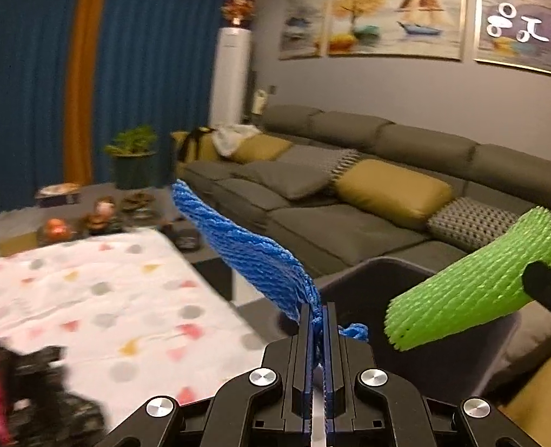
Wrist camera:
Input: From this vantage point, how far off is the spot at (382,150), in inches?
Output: I'd say 77.9 inches.
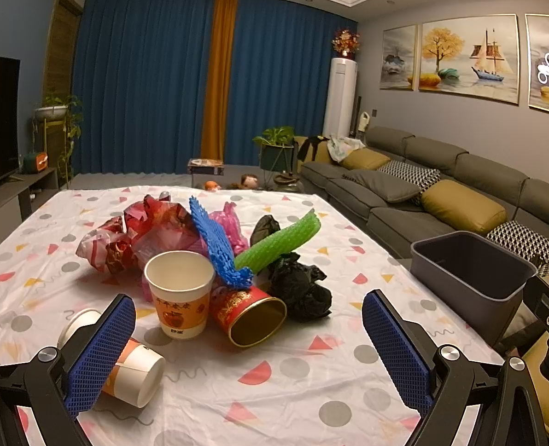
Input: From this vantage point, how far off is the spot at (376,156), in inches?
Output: I'd say 100.8 inches.
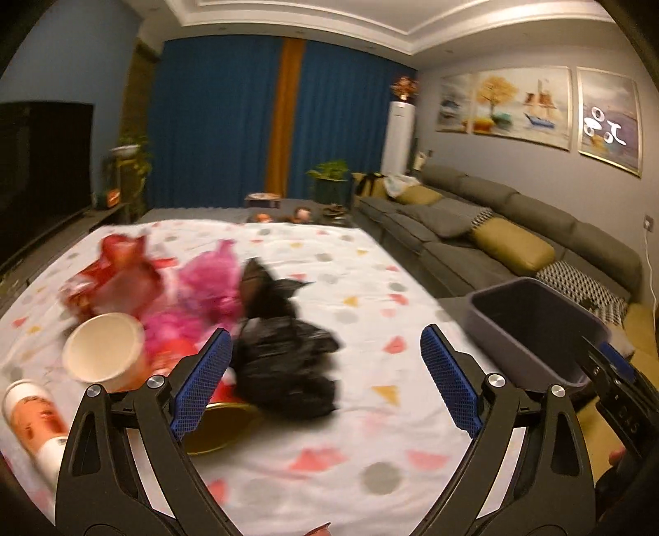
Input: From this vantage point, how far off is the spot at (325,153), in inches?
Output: I'd say 122.8 inches.
